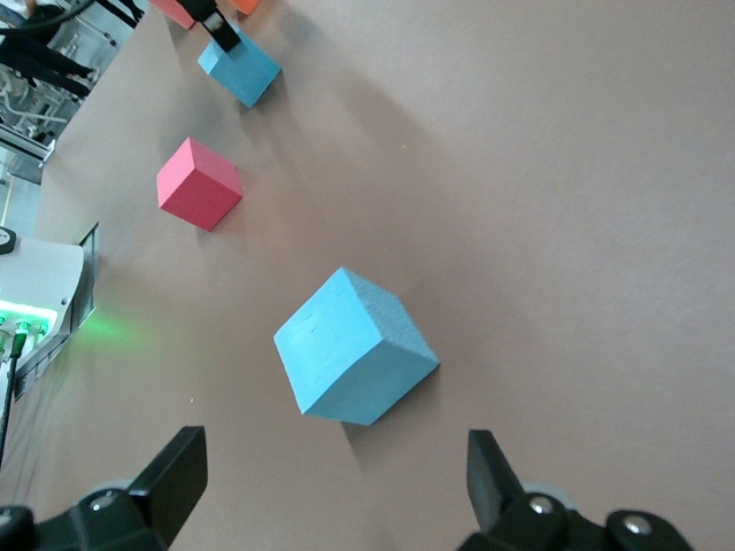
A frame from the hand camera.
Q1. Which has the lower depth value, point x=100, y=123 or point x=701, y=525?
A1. point x=701, y=525

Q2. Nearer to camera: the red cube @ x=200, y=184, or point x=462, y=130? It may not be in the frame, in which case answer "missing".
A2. point x=462, y=130

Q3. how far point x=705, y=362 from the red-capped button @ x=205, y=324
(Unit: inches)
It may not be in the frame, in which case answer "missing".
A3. missing

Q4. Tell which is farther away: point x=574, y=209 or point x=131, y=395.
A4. point x=131, y=395

